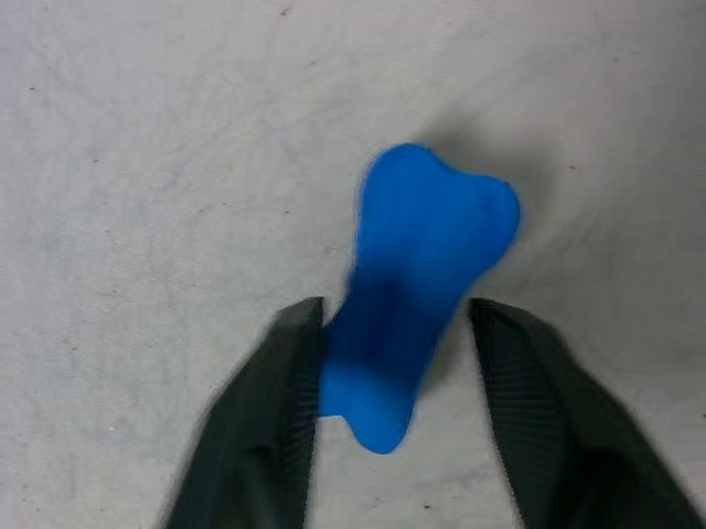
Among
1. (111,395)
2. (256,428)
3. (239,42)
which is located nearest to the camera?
(256,428)

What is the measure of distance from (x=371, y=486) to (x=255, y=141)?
9.8 centimetres

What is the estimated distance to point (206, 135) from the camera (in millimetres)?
119

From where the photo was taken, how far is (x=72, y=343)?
0.139 m

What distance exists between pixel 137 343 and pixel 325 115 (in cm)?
9.1

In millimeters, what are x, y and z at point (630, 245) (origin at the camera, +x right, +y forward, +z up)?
(66, 101, 4)

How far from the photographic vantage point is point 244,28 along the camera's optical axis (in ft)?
0.363

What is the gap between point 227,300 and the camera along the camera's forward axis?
12.8 cm

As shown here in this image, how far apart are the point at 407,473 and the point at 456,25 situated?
112 mm

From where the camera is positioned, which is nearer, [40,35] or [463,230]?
[463,230]

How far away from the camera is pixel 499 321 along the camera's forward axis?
0.272 feet

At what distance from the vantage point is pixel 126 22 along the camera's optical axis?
4.58 inches

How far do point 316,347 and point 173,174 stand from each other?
0.071m

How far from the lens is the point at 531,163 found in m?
0.102

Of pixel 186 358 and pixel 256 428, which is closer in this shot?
pixel 256 428

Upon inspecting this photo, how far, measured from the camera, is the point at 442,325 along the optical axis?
0.305ft

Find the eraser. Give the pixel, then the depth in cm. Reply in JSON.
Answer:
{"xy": [414, 280], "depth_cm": 9.0}

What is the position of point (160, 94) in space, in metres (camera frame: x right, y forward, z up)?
(-0.051, 0.119, 0.047)
